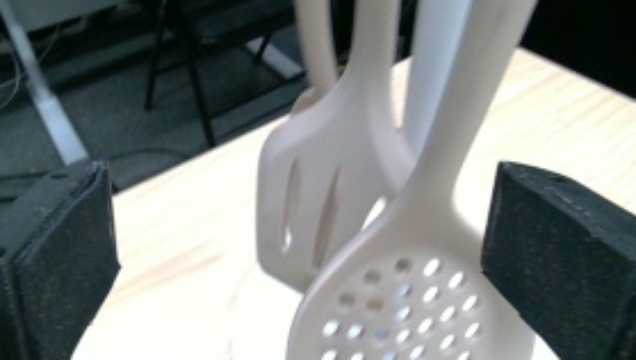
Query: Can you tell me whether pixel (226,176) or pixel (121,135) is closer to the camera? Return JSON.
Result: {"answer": "pixel (226,176)"}
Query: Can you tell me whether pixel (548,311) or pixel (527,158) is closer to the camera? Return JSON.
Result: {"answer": "pixel (548,311)"}
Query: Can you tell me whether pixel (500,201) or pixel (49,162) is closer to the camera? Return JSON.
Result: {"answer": "pixel (500,201)"}
